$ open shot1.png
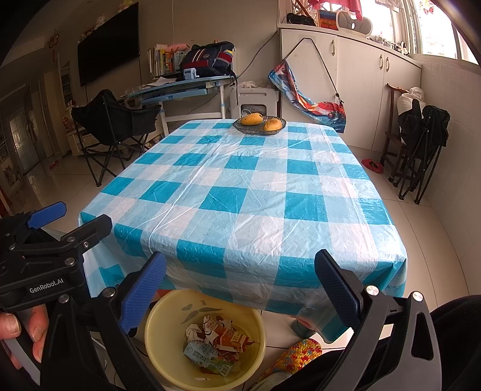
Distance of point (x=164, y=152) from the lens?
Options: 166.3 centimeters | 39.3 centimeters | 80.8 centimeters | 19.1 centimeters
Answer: 39.3 centimeters
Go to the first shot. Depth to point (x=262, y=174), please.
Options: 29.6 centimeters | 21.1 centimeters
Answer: 29.6 centimeters
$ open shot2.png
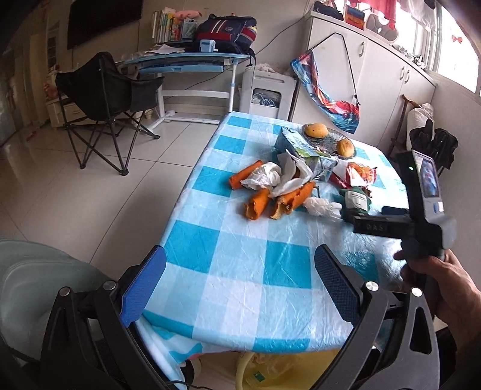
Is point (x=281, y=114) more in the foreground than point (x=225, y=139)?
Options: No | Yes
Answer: No
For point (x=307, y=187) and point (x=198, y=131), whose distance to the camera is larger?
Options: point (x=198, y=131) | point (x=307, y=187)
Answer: point (x=198, y=131)
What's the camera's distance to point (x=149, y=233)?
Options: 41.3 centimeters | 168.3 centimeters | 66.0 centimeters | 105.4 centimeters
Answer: 66.0 centimeters
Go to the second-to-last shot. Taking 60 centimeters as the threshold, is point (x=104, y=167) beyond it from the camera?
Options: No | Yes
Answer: Yes
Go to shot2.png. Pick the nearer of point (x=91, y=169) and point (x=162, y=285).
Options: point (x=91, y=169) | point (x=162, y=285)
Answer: point (x=162, y=285)
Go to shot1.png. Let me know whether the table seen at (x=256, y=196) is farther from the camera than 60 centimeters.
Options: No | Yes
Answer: No
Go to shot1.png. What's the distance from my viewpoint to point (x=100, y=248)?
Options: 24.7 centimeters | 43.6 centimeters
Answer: 24.7 centimeters
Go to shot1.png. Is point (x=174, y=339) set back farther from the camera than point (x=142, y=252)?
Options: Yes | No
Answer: Yes
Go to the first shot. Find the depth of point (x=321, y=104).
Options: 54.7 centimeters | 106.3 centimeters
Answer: 106.3 centimeters
